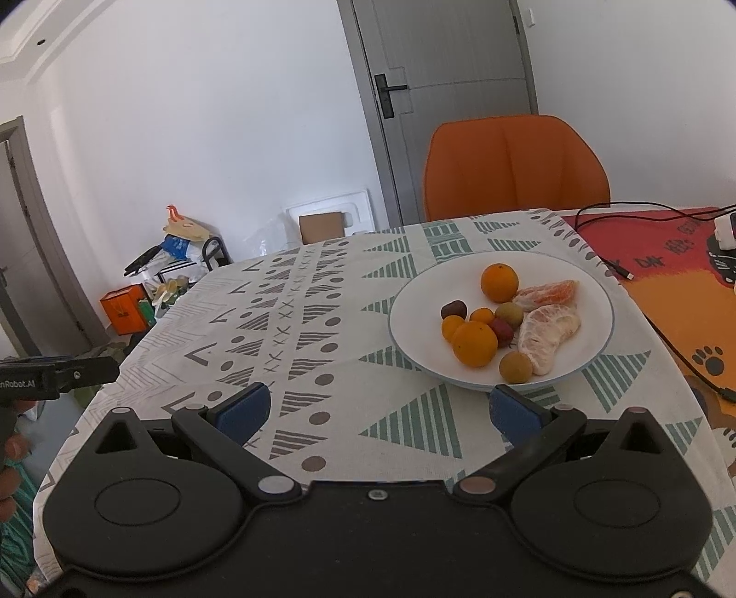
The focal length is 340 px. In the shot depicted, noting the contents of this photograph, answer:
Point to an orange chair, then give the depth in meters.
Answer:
[515,166], 0.761 meters

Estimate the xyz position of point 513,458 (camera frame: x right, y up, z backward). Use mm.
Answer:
(29, -33, -64)

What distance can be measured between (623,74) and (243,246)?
2044 mm

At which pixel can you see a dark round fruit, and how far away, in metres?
[454,309], 0.327 metres

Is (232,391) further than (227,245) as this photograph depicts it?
No

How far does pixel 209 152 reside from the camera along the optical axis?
5.368 ft

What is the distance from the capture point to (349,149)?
5.335 feet

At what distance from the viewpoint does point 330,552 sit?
0.04 metres

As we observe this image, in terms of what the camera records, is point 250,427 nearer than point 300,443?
Yes

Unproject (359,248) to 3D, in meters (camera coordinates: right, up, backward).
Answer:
(-0.031, 0.090, -0.556)

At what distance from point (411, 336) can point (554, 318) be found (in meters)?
0.13

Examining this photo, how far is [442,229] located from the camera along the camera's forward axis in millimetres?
555

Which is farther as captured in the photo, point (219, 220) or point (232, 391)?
point (219, 220)

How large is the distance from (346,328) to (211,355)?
0.570 ft

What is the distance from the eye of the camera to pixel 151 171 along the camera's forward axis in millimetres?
1672

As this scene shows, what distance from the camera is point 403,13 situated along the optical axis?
3.979ft

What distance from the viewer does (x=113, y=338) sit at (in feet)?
7.13

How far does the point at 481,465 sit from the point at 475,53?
5.828ft

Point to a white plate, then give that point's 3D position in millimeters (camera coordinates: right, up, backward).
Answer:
(594, 295), at (203, 9, -278)

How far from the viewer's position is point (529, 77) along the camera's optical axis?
1326 millimetres

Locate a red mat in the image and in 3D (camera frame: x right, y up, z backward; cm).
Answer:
(667, 258), at (40.9, 6.5, -35.4)
